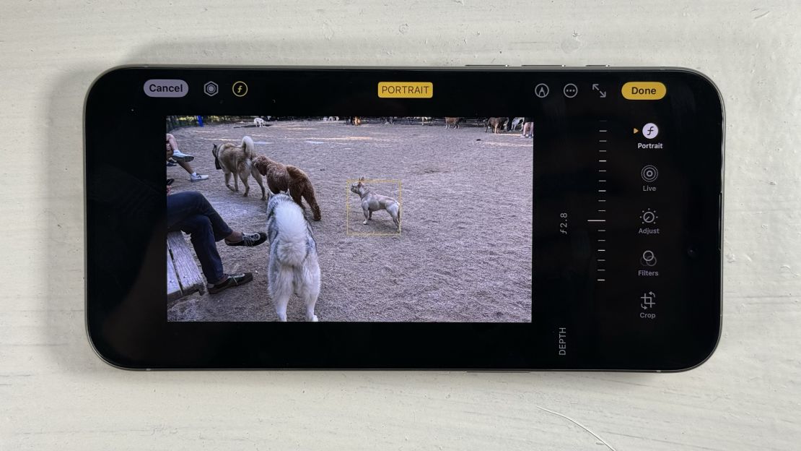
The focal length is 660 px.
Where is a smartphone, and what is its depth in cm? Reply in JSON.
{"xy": [406, 220], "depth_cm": 16.8}
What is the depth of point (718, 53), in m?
0.18
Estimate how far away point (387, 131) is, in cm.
16.6
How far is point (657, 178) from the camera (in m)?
0.17
